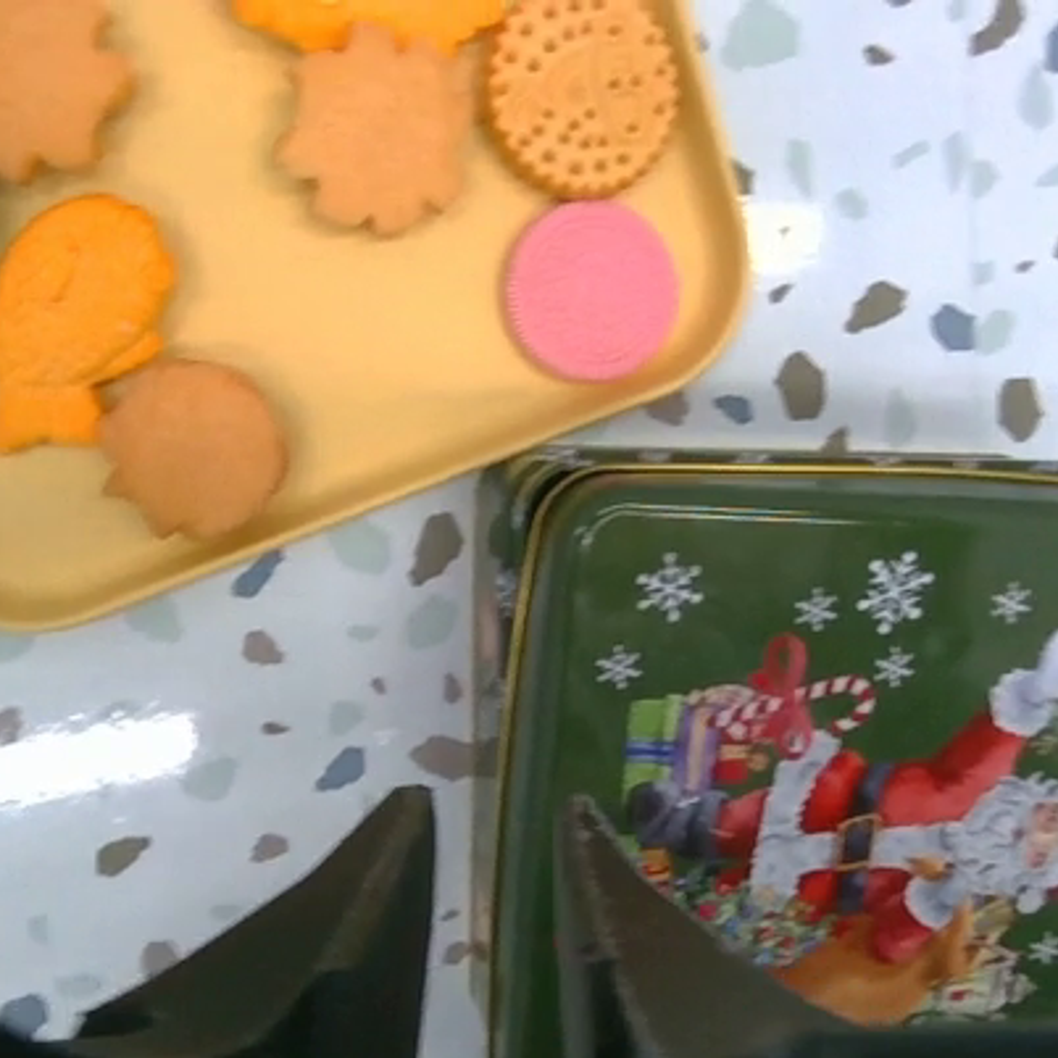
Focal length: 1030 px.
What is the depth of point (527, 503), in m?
0.22
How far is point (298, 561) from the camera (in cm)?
26.3
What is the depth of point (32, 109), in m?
0.22
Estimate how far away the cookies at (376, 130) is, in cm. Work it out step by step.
Physical size ≈ 4.1 cm
Edge pixels: (296, 111), (468, 153)
Apparent size = √((468 - 296)² + (153 - 111)²) = 177 px
Distance from the camera = focal length × physical size / apparent size = 1030 × 4.1 / 177 = 23.9 cm
